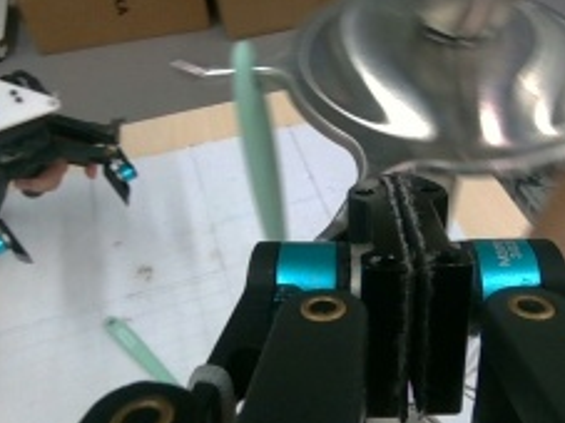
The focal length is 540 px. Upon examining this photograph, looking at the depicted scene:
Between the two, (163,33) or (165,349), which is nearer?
(165,349)

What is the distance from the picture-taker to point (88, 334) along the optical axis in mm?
536

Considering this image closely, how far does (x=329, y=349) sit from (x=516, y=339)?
23 mm

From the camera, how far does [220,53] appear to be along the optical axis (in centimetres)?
194.6

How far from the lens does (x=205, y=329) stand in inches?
20.79

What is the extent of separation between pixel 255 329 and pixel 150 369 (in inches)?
17.86

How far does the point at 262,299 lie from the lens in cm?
8.7

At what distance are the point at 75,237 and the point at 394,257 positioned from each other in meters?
0.586

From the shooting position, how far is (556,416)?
0.052 meters

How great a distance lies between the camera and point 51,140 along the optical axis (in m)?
0.500

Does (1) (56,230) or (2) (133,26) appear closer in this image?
(1) (56,230)

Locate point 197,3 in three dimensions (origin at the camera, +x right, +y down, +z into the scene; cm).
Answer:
(-29.9, -75.1, 197.3)

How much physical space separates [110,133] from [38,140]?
0.202 ft

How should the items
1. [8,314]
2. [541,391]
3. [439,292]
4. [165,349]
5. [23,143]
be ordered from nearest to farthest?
[541,391] < [439,292] < [23,143] < [165,349] < [8,314]

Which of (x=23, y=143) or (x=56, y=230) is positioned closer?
(x=23, y=143)

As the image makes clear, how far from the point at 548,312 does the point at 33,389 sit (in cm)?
52.6

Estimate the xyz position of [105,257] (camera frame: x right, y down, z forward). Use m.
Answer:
(-0.184, 0.048, 0.595)

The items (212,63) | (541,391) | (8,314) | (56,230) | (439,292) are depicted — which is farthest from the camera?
(212,63)

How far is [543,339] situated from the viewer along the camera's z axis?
0.063 meters

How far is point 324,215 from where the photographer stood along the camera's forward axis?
606 mm

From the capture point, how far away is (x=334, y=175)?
64.5 centimetres

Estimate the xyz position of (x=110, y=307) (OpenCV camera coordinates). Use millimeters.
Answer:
(-167, 94, 555)
